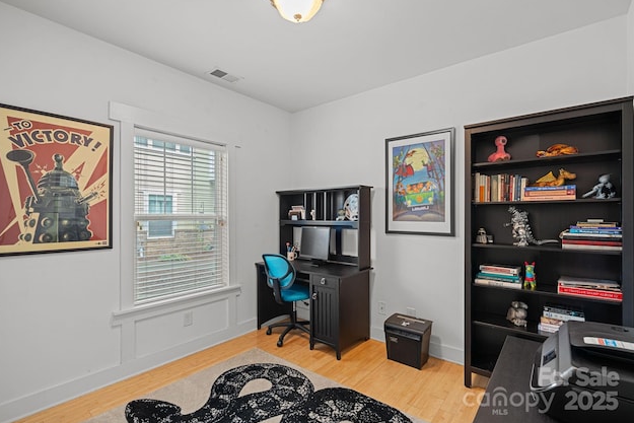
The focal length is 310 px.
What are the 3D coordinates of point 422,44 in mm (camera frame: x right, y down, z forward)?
(835, -1325, 2438)

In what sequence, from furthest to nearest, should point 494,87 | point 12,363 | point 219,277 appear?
1. point 219,277
2. point 494,87
3. point 12,363

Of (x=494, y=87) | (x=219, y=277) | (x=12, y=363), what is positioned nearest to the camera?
(x=12, y=363)

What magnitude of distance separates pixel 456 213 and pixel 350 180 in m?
1.22

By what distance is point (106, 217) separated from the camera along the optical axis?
244 centimetres

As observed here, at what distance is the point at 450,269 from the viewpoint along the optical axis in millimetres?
2812

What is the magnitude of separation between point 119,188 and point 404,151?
2.59 meters

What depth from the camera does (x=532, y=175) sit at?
2.38 metres

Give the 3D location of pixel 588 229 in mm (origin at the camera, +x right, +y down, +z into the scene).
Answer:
(1761, 118, 1997)

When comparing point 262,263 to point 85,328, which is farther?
point 262,263

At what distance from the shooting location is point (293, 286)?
11.3 ft

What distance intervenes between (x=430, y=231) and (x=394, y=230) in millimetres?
380

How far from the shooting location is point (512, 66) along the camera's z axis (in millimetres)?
2492

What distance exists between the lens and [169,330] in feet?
9.33

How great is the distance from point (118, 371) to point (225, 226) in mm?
1542

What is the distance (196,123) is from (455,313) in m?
3.04

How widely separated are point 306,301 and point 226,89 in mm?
2627

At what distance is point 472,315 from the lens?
2391mm

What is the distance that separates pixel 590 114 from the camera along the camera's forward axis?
1912mm

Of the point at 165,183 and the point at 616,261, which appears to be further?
the point at 165,183

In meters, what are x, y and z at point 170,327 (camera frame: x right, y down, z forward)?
(-1.35, 1.07, 2.85)

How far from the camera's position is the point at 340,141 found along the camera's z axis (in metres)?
3.62

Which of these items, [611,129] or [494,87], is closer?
[611,129]
